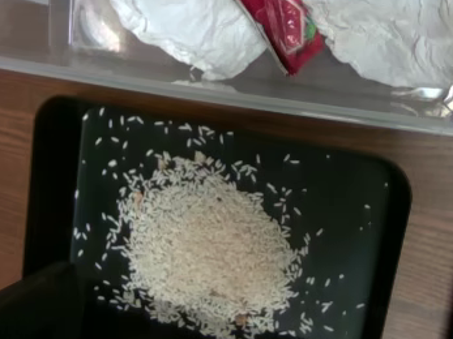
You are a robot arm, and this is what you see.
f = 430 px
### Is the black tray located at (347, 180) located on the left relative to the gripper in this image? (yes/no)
no

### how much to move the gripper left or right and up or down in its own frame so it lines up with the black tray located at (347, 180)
right: 4.3 cm, down: 9.0 cm

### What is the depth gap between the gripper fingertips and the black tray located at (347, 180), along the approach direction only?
around 18.7 cm

